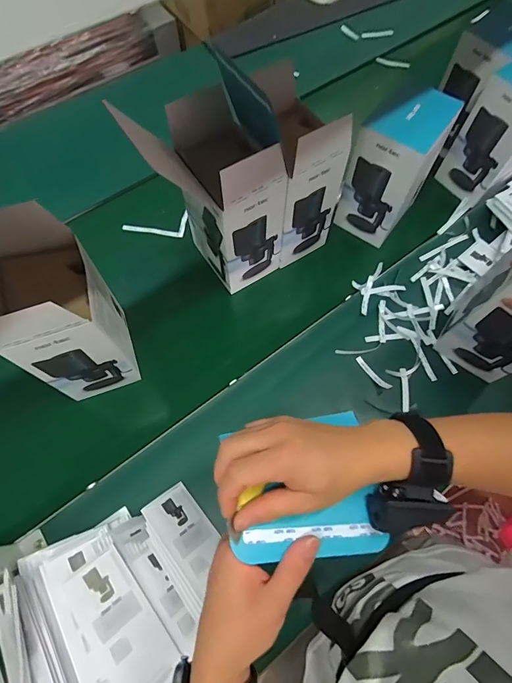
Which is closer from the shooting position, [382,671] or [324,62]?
[382,671]

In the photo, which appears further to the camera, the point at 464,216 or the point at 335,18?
the point at 335,18

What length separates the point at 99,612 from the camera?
481 millimetres

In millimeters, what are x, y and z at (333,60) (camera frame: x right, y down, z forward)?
(233, -841, 1133)

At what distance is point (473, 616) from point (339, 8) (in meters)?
1.376

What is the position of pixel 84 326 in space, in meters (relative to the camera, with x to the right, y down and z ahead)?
(-0.211, -0.018, 0.467)

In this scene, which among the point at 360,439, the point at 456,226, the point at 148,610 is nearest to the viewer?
the point at 360,439

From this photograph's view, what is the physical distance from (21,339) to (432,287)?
2.298 feet

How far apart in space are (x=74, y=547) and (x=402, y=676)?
1.369 ft

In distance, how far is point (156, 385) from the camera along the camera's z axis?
0.793 m

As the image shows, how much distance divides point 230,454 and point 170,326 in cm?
55.0

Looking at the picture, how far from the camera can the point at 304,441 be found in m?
0.301

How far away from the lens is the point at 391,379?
675mm

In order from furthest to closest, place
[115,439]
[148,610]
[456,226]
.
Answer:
[456,226] > [115,439] > [148,610]

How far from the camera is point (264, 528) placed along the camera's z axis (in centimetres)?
31.4

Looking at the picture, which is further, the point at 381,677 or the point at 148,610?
the point at 148,610

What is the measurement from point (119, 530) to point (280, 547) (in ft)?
1.133

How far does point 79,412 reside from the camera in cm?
70.4

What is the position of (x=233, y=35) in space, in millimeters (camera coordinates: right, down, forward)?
(-68, -941, 1163)

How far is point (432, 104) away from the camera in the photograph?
62.0cm

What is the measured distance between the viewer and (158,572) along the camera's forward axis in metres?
0.523

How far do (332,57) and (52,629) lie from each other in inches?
57.22

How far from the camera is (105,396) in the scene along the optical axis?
0.740 metres
